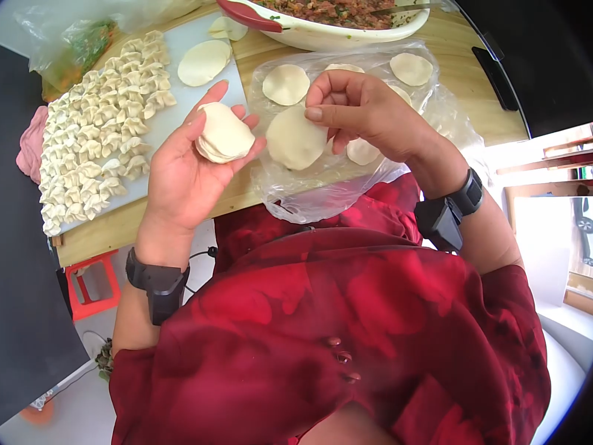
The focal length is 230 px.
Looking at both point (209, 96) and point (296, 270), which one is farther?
point (209, 96)

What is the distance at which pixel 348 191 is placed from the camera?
0.894ft

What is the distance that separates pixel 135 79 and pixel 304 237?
13.92 inches

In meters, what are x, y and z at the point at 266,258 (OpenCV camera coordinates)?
(-0.031, 0.038, 0.238)

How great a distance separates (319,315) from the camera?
6.63 inches

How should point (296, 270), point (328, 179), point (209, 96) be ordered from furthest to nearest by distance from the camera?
point (328, 179)
point (209, 96)
point (296, 270)

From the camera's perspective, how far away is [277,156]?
0.244 m

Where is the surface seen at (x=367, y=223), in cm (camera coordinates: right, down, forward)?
(11.6, 0.2, 36.3)

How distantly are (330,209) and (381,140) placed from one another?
0.316 feet

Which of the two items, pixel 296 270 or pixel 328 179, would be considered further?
pixel 328 179

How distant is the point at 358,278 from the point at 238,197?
0.189 m

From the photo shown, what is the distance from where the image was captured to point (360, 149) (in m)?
0.285

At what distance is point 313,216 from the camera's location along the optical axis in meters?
0.234

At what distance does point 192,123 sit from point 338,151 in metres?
0.146

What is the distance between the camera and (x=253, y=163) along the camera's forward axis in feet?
0.926

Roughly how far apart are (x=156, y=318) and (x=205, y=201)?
0.131 metres

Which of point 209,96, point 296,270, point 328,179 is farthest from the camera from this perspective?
point 328,179

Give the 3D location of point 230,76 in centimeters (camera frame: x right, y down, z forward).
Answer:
(-8.8, -20.7, 26.6)

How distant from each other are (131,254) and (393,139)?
10.89 inches

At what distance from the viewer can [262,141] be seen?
0.242 m

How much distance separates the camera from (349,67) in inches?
10.76

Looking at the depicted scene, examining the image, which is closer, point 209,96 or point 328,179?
point 209,96

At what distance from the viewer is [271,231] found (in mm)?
351
